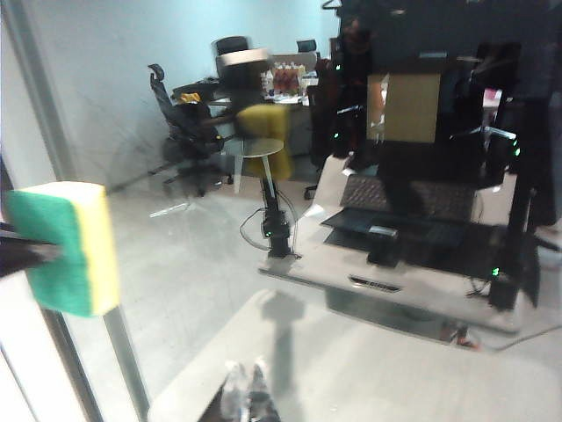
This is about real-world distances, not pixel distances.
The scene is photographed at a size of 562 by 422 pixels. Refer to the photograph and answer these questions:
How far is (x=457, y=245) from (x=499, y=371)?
37.4 centimetres

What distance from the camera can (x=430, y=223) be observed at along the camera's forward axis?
4.136ft

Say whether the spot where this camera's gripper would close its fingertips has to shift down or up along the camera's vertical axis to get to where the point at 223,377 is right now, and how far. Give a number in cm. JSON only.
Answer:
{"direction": "down", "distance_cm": 32.3}

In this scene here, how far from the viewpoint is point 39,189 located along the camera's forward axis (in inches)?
12.51

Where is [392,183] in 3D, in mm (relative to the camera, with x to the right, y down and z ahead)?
(380, -94, 1422)

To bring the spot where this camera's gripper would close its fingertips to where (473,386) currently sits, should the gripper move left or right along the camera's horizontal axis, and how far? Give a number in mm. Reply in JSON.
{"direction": "right", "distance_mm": 385}

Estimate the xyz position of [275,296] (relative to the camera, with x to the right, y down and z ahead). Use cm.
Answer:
(-3.0, 24.2, 110.9)

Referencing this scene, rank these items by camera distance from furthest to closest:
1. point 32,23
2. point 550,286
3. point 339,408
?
1. point 550,286
2. point 339,408
3. point 32,23

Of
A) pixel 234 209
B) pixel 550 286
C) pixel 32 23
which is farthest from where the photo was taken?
pixel 234 209

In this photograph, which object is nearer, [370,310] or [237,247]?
[370,310]

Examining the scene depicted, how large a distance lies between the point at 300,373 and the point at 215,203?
2788mm

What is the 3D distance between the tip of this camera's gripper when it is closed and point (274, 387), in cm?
80.6

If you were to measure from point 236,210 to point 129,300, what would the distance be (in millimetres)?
1256

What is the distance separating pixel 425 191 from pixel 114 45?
3156mm

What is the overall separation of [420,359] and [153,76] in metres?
3.554

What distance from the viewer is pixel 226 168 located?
4.121 meters

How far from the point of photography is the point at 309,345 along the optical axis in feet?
3.064

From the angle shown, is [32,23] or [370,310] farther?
[370,310]

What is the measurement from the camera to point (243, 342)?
95.3 cm

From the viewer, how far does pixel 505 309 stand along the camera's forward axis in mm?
955

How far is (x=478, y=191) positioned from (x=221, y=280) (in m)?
1.594

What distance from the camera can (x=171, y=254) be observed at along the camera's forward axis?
2770 millimetres

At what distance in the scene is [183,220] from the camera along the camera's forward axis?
10.691 ft

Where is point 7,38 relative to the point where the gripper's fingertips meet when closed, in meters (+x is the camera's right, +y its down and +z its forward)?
(-0.381, -0.277, 0.460)

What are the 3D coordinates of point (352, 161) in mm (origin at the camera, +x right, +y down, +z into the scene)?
(262, -190, 1570)

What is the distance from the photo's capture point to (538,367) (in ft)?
2.747

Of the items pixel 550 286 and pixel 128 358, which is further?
pixel 550 286
